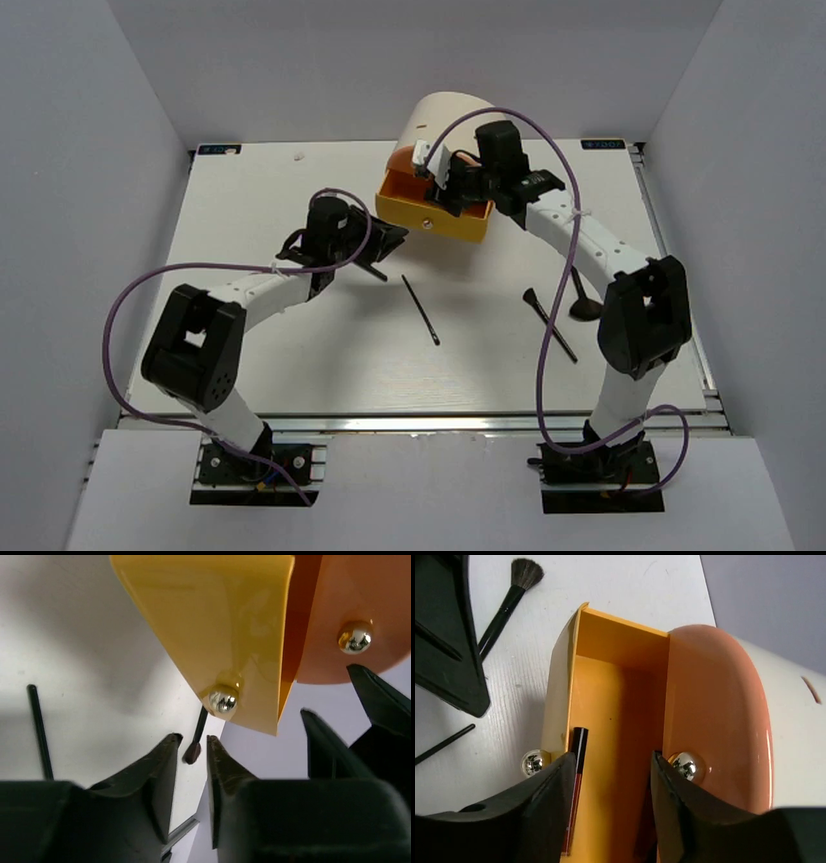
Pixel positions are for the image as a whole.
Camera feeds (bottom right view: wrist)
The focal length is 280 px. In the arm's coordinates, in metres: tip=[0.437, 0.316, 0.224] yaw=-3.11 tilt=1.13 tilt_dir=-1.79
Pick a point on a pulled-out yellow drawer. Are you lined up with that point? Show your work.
Pulled-out yellow drawer: pixel (609, 632)
Spot straight below the gripper: (539, 768)
Offset right in the image ≈ 0.016 m
Offset up in the image ≈ 0.099 m
Image right, in the arm's axes = (cos(yaw), sin(yaw)) = (cos(-3.11), sin(-3.11)) = (-1.000, -0.032)
Image up, in the arm's axes = (-sin(yaw), cos(yaw)) = (0.032, -1.000)
Move = offset right * image right + offset up * image up = 0.016 * (-1.000, -0.032) + 0.099 * (0.032, -1.000) = (-0.013, -0.100) m
Goal = tip + move = (0.437, 0.316) + (-0.013, -0.100) = (0.424, 0.216) m
Distance to move = sqrt((-0.013)^2 + (-0.100)^2) = 0.101 m
Lined up (within 0.02 m)? 0.101 >= 0.02, so no
